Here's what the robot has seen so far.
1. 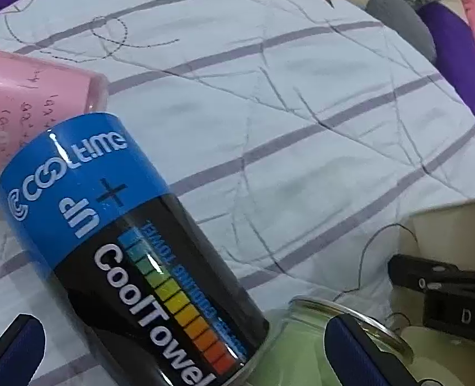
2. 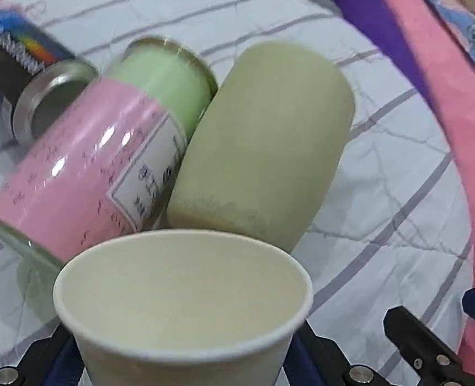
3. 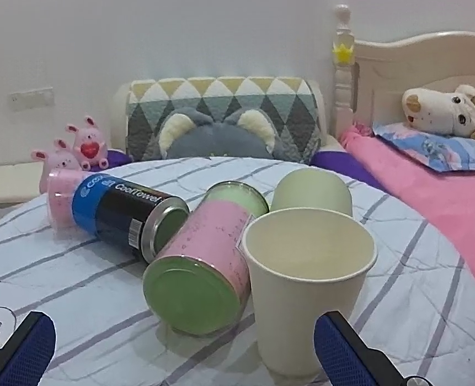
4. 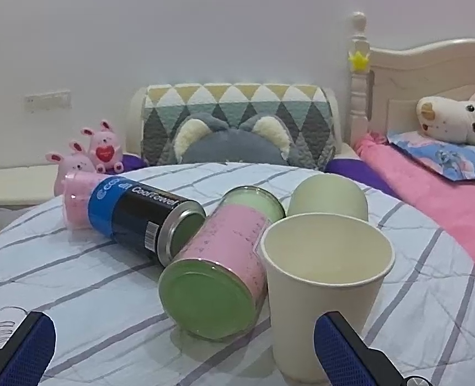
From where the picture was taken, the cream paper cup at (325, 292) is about 14.5cm away.
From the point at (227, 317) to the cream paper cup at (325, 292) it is 8.4cm.
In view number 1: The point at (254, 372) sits 12.1cm from the camera.
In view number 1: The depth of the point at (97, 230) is 9.9cm.
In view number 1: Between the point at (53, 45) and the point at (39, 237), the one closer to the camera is the point at (39, 237).
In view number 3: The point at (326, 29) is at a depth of 118.5cm.
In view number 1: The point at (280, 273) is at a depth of 17.2cm.
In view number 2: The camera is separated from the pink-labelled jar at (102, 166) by 12.8cm.
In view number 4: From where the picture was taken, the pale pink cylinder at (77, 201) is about 32.8cm away.
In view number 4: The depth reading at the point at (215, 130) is 104.2cm.
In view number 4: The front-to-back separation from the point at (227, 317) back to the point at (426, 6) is 90.0cm.
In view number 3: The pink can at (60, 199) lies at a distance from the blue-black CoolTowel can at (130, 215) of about 10.4cm.
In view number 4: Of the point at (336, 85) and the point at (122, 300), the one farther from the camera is the point at (336, 85).
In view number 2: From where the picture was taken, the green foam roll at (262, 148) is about 14.0cm away.
